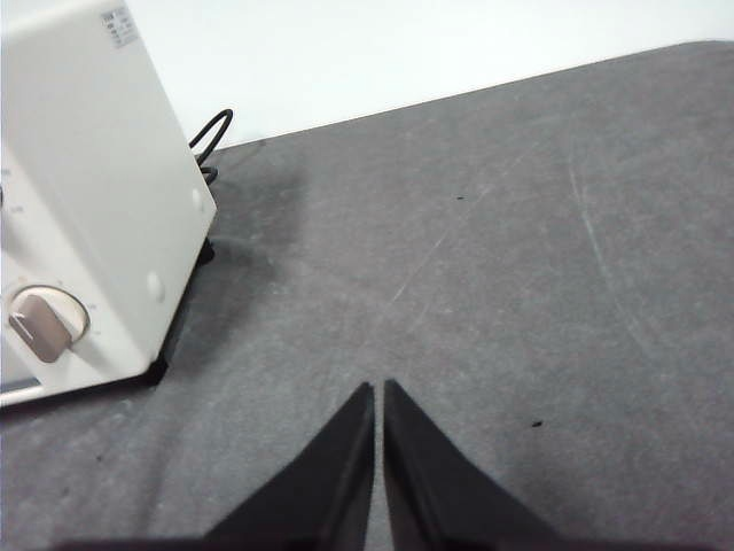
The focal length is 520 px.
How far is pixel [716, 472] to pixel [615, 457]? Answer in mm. 37 millimeters
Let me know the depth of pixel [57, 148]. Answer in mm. 252 millimeters
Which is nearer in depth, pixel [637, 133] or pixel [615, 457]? Pixel [615, 457]
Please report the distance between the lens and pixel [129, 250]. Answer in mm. 296 millimeters
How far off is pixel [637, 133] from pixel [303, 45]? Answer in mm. 390 millimeters
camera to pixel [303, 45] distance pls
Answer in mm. 628 millimeters
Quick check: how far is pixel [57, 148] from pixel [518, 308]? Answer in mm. 262 millimeters
